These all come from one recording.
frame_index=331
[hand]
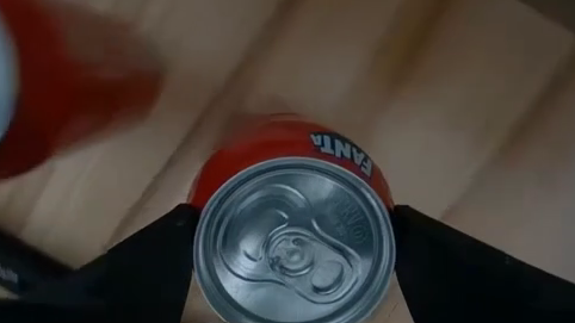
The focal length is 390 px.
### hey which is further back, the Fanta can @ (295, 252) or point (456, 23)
Point (456, 23)

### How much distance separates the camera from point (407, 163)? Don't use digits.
Twenty-two centimetres

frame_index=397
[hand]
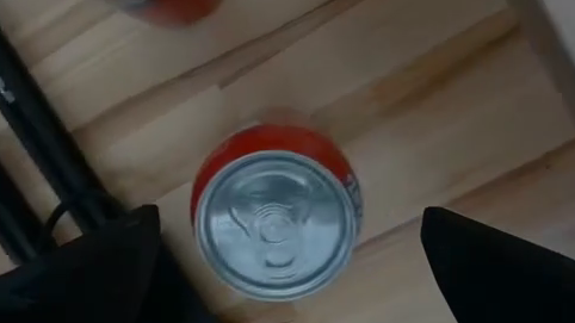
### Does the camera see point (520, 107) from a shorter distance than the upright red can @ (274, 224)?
No

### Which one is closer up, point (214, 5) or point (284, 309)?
Point (214, 5)

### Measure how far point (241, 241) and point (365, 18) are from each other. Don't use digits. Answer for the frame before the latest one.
Fifteen centimetres

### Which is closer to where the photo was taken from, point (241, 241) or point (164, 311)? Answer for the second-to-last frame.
Point (164, 311)

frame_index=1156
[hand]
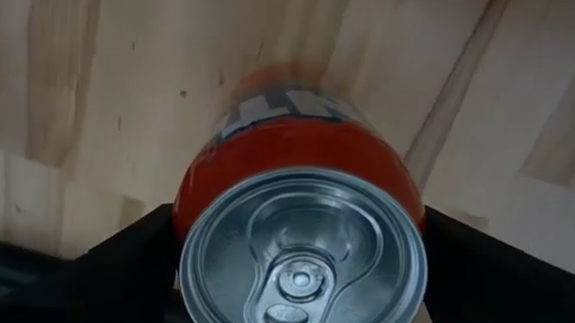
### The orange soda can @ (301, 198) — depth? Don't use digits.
Nine centimetres

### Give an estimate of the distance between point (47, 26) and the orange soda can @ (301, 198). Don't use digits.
Seventeen centimetres

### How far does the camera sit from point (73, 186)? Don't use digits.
Twenty-one centimetres

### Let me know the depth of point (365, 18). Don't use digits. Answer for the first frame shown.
Twenty centimetres

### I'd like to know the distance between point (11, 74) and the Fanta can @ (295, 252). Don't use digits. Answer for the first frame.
Nine centimetres

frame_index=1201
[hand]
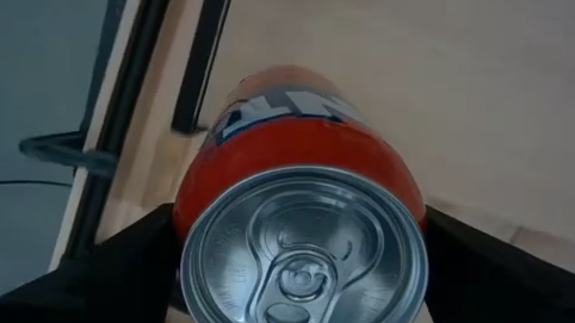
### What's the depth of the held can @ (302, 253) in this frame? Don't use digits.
Nine centimetres

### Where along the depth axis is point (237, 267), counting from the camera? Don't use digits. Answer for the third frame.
Ten centimetres

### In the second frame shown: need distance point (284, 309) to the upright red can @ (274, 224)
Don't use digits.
Sixteen centimetres

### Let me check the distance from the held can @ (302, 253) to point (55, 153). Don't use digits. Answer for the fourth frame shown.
Thirty-six centimetres

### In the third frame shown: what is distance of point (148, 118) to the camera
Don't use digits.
Twenty centimetres

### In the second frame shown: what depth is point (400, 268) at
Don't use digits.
Twenty-seven centimetres

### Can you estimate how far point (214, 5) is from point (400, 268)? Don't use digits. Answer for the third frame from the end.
Twenty-one centimetres

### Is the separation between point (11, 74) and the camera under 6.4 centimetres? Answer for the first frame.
No

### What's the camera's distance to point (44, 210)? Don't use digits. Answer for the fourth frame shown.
One hundred twenty-eight centimetres

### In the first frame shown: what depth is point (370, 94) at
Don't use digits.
Twenty-one centimetres

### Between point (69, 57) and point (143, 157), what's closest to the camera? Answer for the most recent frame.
Point (143, 157)

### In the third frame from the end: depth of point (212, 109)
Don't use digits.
Twenty-five centimetres

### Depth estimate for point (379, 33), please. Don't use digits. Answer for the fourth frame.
Twenty-two centimetres

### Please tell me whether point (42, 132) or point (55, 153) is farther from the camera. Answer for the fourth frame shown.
Point (42, 132)

